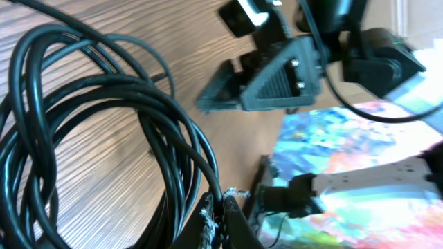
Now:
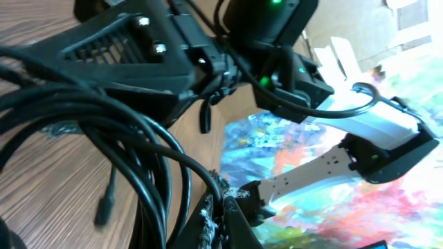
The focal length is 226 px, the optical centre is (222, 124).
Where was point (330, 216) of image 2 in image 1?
[375, 236]
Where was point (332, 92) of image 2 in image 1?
moved
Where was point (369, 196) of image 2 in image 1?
[430, 228]
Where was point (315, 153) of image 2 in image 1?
[376, 165]
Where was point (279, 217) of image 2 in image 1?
[317, 219]
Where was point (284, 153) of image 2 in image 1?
[340, 156]
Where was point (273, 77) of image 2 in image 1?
moved
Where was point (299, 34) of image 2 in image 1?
moved
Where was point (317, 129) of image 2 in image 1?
[386, 140]
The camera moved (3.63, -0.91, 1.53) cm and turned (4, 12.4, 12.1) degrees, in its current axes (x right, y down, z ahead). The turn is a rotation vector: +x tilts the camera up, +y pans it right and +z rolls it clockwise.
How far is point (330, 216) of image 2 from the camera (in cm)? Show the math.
Match in image 1: (375, 236)
Lens distortion: small
With the camera's turn undone = (375, 236) rotated by (-4, -12.4, -12.1) degrees = (334, 214)
Disparity in x = 334 − 330 = 4 px, too small to triangulate
Depth by eye ≈ 137.1 cm
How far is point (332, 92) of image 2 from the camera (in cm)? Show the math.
Match in image 1: it moved, so can't triangulate
Depth by eye ≈ 24.5 cm
